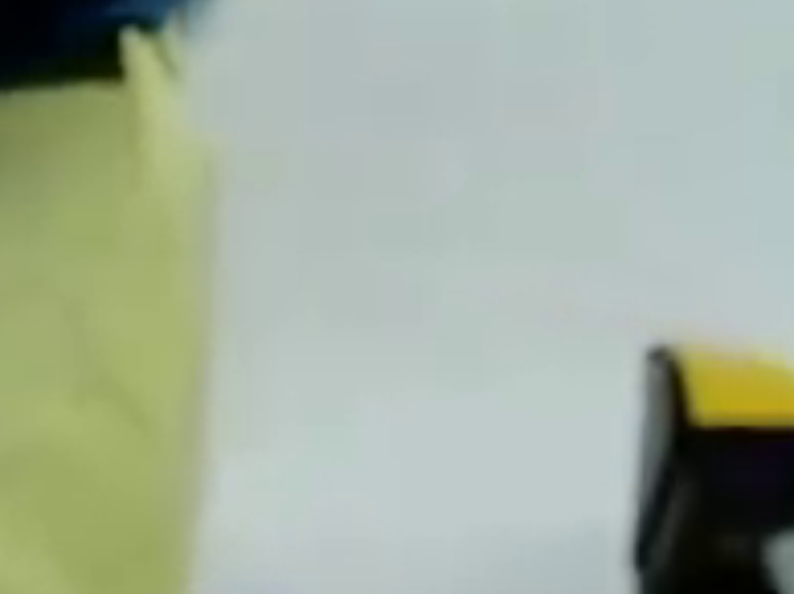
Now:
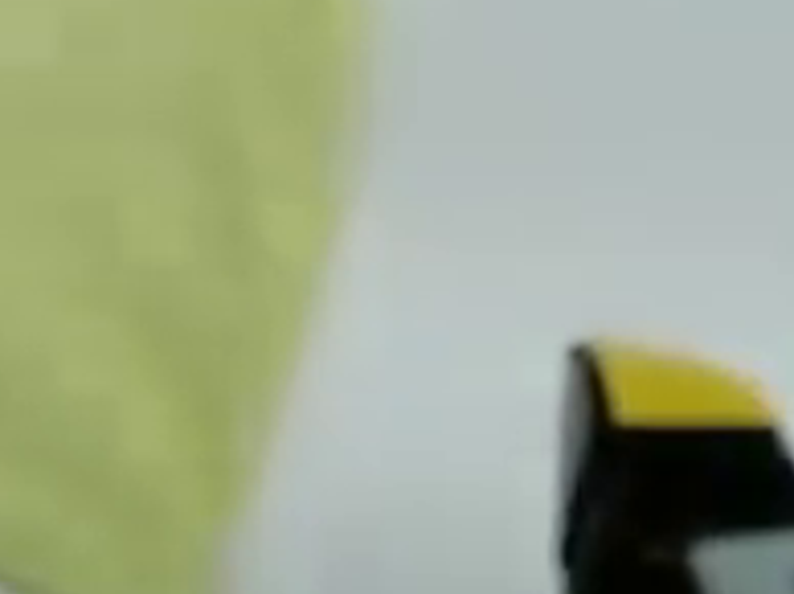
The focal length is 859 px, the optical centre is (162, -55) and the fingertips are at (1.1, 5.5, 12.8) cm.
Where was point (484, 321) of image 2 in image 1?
[388, 406]
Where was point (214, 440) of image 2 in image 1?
out of view
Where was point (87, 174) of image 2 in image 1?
out of view
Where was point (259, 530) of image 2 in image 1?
out of view
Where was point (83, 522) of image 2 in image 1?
out of view
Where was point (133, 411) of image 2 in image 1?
[45, 586]
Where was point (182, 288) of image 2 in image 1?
[68, 461]
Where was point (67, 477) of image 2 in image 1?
out of view
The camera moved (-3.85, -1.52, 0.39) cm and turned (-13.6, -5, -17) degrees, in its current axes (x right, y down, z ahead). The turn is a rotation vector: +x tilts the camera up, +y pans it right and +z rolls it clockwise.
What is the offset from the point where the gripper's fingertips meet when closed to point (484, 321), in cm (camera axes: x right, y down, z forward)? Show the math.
In image 1: (388, 406)
Lens distortion: too large to triangulate
Depth by eye ≈ 16.9 cm
Right of the camera ≈ 7.2 cm
Down from the camera ≈ 8.4 cm
From the fingertips = (right, down, depth) − fingertips = (7.2, 8.4, 16.9) − (1.1, 5.5, 12.8) = (6.1, 2.9, 4.1) cm
Would closing now pinch that exact spot? no
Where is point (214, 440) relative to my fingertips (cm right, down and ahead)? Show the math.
In image 1: out of view, so can't triangulate
Depth by eye ≈ 16.0 cm
Right of the camera ≈ 1.1 cm
Down from the camera ≈ 10.5 cm
From the fingertips = (right, down, depth) − fingertips = (1.1, 10.5, 16.0) − (1.1, 5.5, 12.8) = (0.0, 5.0, 3.2) cm
Would closing now pinch that exact spot? no
